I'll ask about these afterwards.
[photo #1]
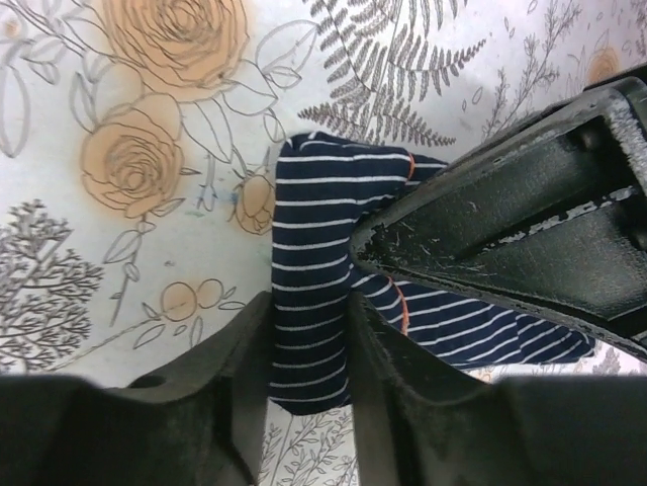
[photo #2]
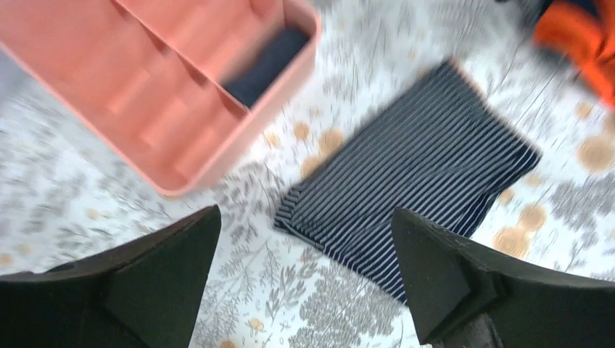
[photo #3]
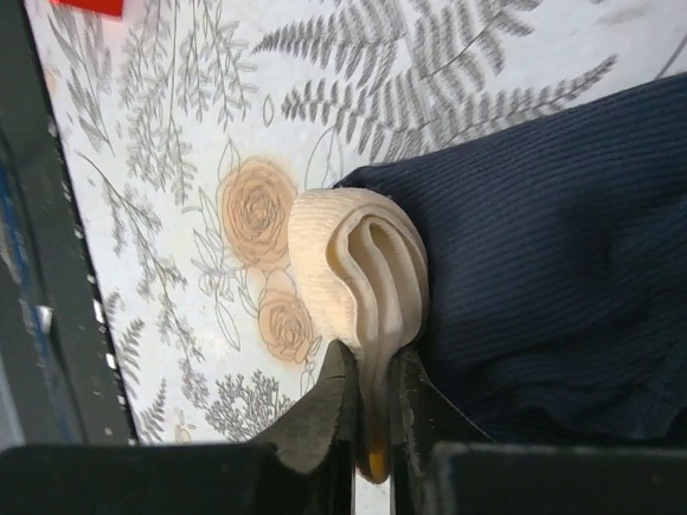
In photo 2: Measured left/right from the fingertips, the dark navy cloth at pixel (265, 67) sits 46 millimeters to the left.
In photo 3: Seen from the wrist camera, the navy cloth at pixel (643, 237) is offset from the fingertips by 57 millimeters to the right.
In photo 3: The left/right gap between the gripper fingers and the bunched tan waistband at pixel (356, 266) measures 5 millimeters to the left.
